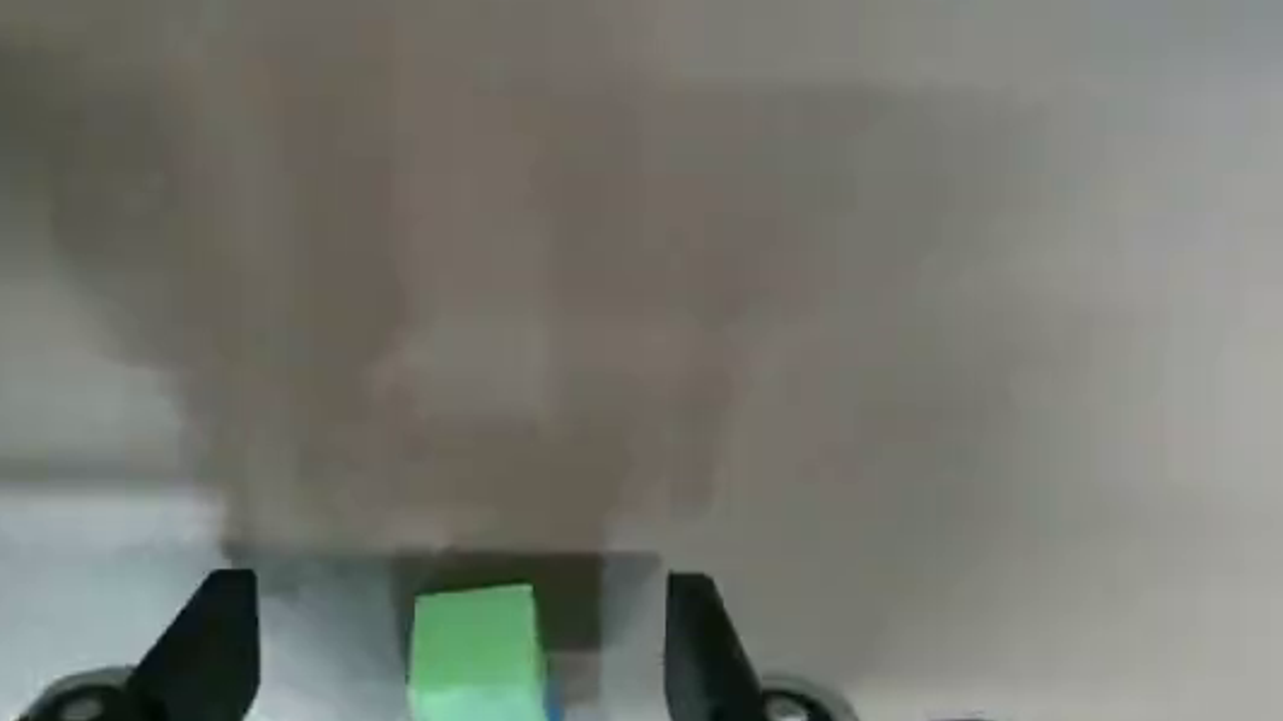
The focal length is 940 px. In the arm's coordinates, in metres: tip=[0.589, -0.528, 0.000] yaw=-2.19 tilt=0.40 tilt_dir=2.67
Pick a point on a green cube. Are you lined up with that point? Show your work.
Green cube: pixel (476, 659)
Where the gripper would land: (465, 606)
Gap right in the image ≈ 0.002 m
Gap up in the image ≈ 0.014 m (measured parallel to the ground, though from here the point appears below the landing spot)
Image right, in the arm's axes = (cos(yaw), sin(yaw)) = (cos(-2.19), sin(-2.19)) = (-0.580, -0.814)
Image up, in the arm's axes = (-sin(yaw), cos(yaw)) = (0.814, -0.580)
Move = gap right · image right + gap up · image up = 0.002 · (-0.580, -0.814) + 0.014 · (0.814, -0.580) = (0.010, -0.010) m
New position = tip + move = (0.589, -0.528) + (0.010, -0.010) = (0.599, -0.538) m
Length of the move = √(0.010² + (-0.010)²) = 0.014 m
Lined up (within 0.02 m)? 0.014 < 0.02, so yes
